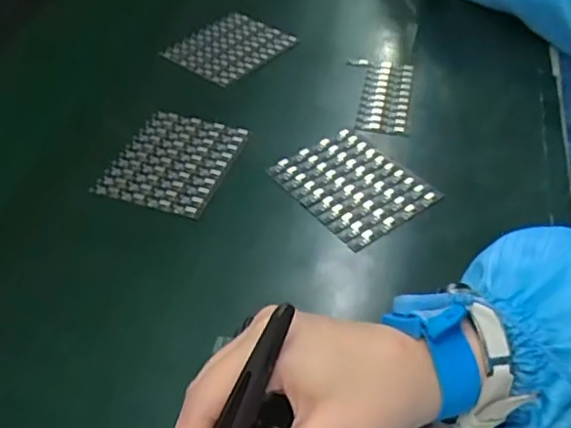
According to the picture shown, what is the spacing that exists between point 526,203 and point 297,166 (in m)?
0.162

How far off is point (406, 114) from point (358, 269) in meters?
0.171

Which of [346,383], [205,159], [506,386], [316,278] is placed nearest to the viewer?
[346,383]

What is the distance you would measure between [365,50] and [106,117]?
0.331m

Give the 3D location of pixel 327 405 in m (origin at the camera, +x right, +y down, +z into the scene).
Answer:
(0.015, 0.070, 0.226)

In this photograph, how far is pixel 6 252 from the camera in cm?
41.4

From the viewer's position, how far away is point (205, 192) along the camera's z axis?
43.0cm

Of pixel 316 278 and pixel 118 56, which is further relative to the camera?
pixel 118 56

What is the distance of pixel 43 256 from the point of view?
403 millimetres

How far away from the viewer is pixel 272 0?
75.7cm

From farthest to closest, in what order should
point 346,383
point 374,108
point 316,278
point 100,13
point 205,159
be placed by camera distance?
point 100,13 → point 374,108 → point 205,159 → point 316,278 → point 346,383

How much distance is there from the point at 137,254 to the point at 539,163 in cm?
29.7

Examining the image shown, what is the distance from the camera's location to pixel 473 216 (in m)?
0.414

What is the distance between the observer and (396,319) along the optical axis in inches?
10.53

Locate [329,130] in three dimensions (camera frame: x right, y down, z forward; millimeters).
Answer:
(35, -65, 476)

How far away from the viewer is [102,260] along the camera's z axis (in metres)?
0.393

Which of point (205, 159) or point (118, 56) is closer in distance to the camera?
point (205, 159)

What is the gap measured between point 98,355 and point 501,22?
0.484 metres

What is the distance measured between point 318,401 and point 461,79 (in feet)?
1.321

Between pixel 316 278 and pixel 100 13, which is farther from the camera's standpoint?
pixel 100 13

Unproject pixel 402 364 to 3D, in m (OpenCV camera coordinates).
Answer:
(0.045, 0.059, 0.237)

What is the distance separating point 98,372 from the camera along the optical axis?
1.099 feet

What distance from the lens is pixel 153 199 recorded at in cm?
42.4
